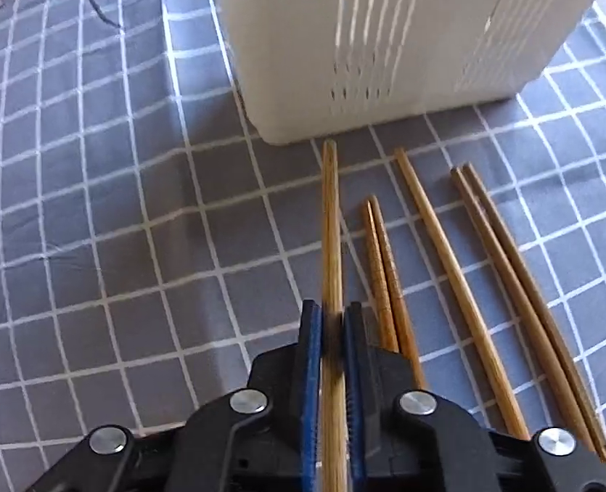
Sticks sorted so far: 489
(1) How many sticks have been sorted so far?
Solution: 489 sticks
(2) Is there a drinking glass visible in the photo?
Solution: No, there is no drinking glass visible in the photo.
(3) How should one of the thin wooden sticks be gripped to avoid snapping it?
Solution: Gently, near its middle.
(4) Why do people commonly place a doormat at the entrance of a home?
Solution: A doormat allows people to wipe dirt and moisture from their shoes before they enter.
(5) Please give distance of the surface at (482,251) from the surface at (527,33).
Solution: Roughly 3.5 in
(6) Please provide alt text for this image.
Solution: A black gripper holds a wooden stick above a checked cloth, with more sticks and a white plastic container nearby.
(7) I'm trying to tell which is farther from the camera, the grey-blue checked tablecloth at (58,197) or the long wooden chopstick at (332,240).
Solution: The grey-blue checked tablecloth
